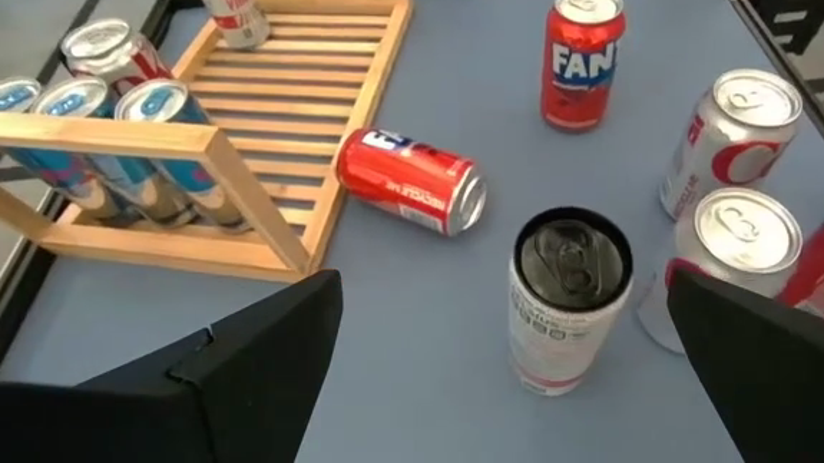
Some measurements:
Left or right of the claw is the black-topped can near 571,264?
Right

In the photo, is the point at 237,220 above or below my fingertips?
Above

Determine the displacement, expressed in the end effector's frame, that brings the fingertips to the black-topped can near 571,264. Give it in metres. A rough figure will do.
Right by 0.04m; down by 0.04m; forward by 0.10m

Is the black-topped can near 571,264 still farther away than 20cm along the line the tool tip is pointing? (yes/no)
No

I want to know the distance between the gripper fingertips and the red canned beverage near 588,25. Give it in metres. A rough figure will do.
0.32m

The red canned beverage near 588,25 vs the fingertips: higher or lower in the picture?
Higher

